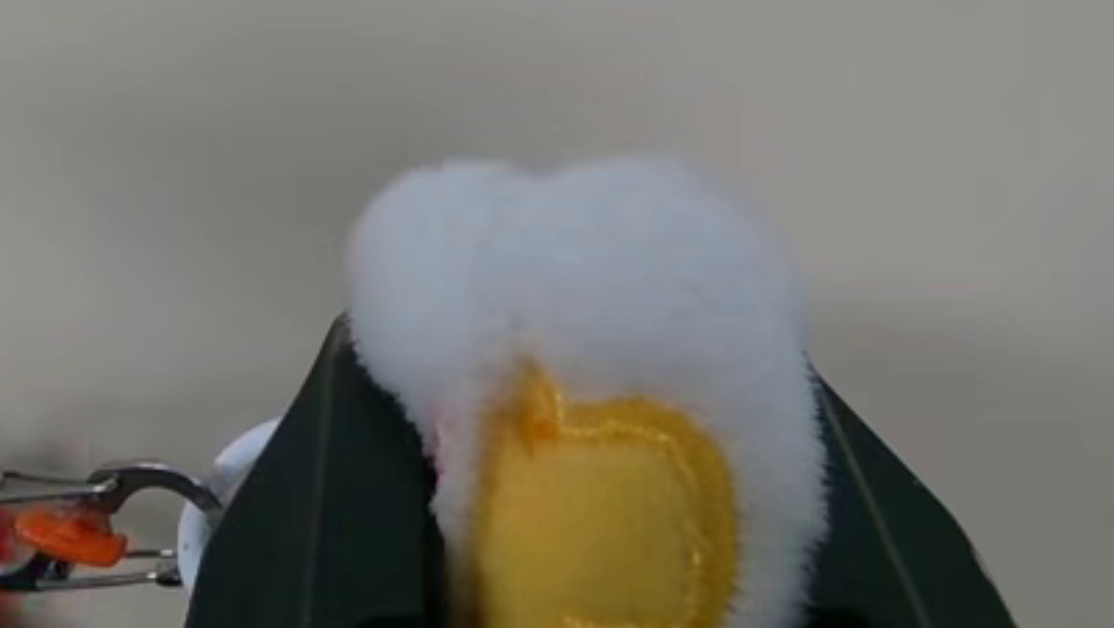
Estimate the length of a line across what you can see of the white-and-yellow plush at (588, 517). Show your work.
True size ≈ 2.3 cm
Edge pixels: (446, 539), (819, 483)
Apparent size = √((819 − 446)² + (539 − 483)²) = 377 px
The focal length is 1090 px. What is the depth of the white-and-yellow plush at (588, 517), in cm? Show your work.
Depth = focal length × true size / apparent size = 1090 × 2.3 / 377 = 6.6 cm
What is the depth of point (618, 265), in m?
0.069
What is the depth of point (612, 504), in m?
0.063
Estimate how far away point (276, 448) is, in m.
0.073
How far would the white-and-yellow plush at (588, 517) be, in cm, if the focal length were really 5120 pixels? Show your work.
Depth = focal length × true size / apparent size = 5120 × 2.3 / 377 = 31.2 cm
